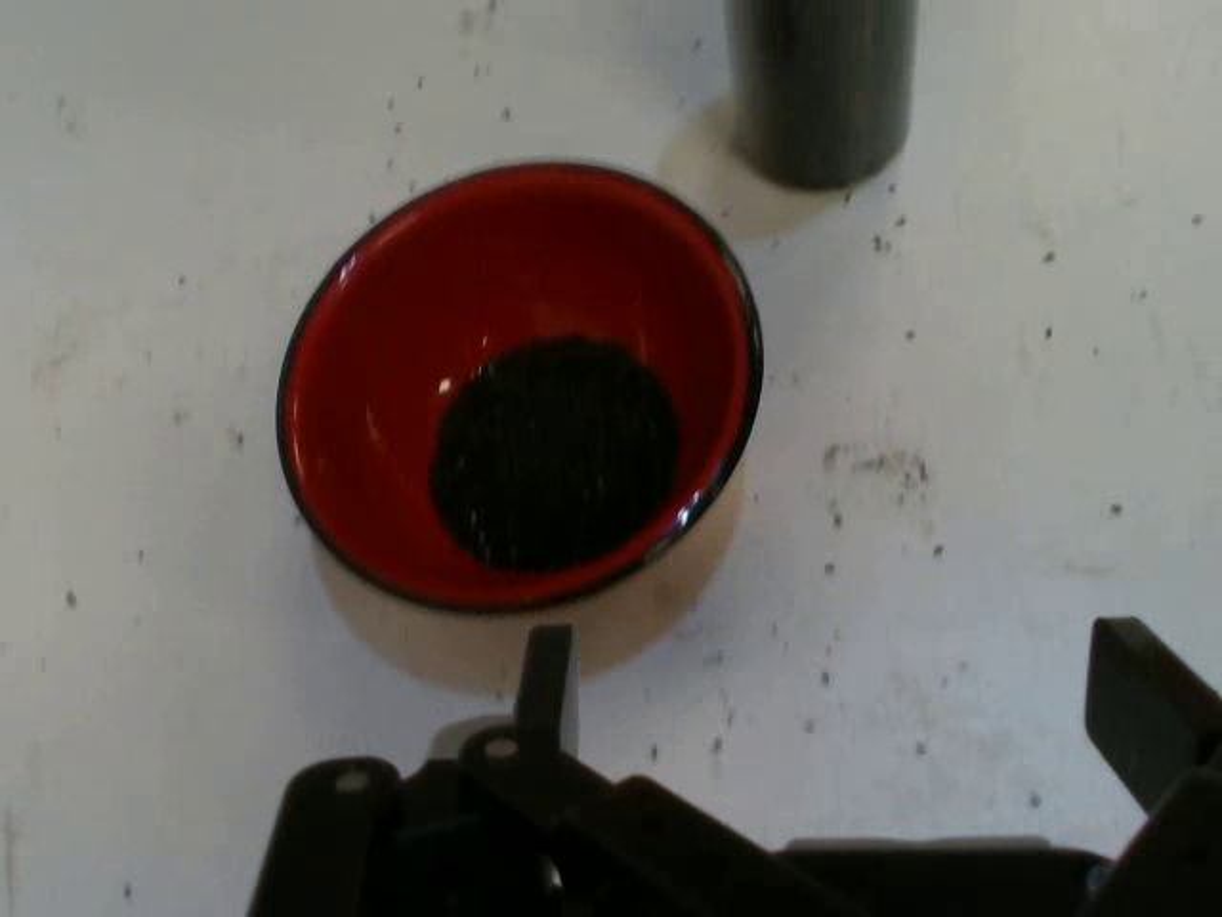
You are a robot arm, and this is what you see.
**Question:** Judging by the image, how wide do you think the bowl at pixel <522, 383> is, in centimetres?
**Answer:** It measures about 15.7 cm.

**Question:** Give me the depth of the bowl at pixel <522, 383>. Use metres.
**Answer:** The camera is 0.423 m from the bowl at pixel <522, 383>.

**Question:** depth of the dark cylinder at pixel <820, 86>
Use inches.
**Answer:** 15.2 in, roughly.

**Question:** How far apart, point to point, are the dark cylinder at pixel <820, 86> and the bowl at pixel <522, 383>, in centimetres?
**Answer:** Around 14.5 cm, point to point.

